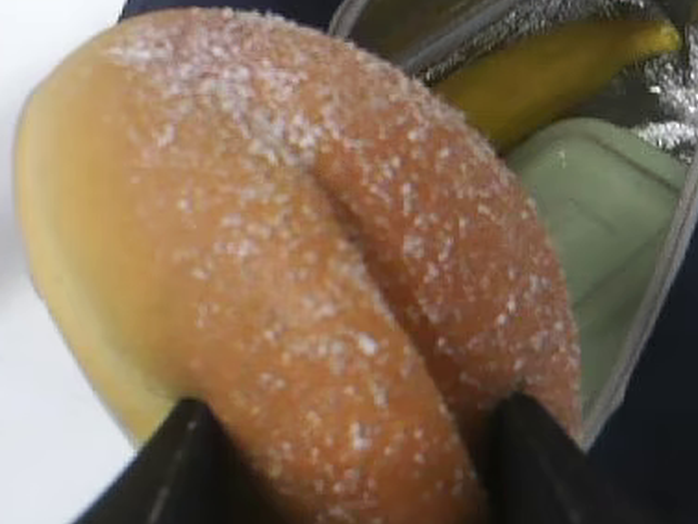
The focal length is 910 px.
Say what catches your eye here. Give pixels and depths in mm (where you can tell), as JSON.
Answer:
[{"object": "banana", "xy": [552, 73]}, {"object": "lunch box", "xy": [610, 228]}, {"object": "bread", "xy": [306, 358], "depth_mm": 100}]

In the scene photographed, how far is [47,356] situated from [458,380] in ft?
1.265

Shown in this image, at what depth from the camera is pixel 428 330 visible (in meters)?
0.111

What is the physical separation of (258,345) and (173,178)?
2.3 cm

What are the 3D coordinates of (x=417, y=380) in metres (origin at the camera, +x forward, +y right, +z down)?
(0.102, 0.008, 0.013)

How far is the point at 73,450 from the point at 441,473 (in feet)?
1.195

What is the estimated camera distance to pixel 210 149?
0.108m

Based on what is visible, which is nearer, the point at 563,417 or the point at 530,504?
the point at 530,504

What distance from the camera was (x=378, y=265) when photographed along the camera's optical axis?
0.110 m

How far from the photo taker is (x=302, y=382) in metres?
0.100

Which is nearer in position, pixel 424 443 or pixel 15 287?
pixel 424 443

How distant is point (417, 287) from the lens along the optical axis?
0.112m

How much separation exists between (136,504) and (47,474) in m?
0.370

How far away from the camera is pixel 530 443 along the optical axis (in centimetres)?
10.1

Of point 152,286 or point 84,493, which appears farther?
point 84,493

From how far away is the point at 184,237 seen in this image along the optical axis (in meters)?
0.105

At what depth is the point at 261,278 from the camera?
0.337 feet

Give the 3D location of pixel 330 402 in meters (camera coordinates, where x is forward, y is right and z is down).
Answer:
(0.099, -0.002, 0.015)
